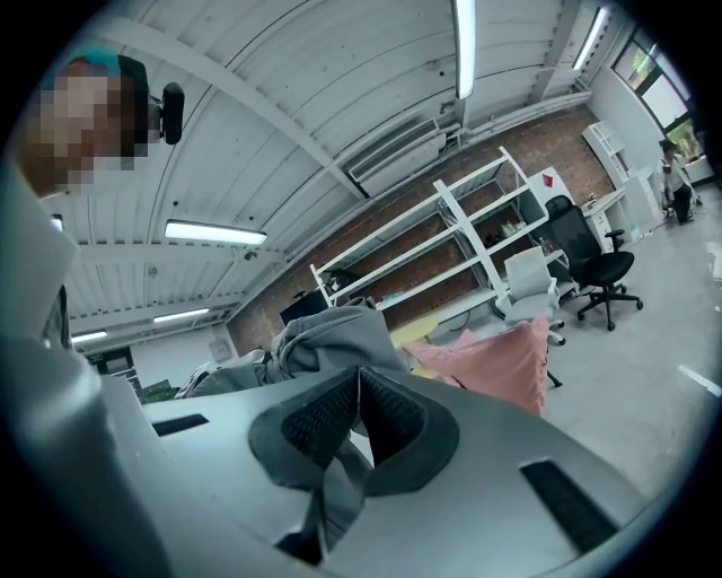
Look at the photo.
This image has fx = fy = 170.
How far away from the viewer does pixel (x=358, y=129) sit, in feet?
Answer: The camera is 5.2 feet from pixel (x=358, y=129).
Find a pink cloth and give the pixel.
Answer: (x=498, y=367)
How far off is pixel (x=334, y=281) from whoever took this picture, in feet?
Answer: Approximately 7.8 feet.
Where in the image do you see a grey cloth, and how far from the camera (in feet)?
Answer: (x=328, y=336), 0.5 feet
